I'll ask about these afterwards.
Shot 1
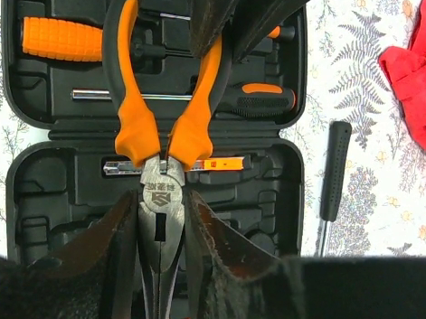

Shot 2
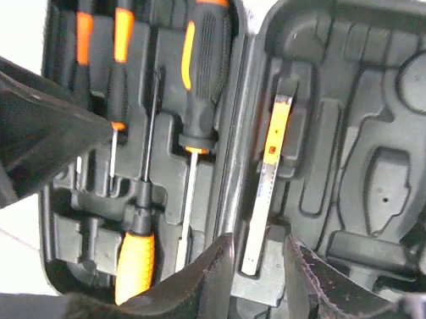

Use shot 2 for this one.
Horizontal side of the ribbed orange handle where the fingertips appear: right
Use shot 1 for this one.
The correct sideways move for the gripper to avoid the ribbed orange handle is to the right.
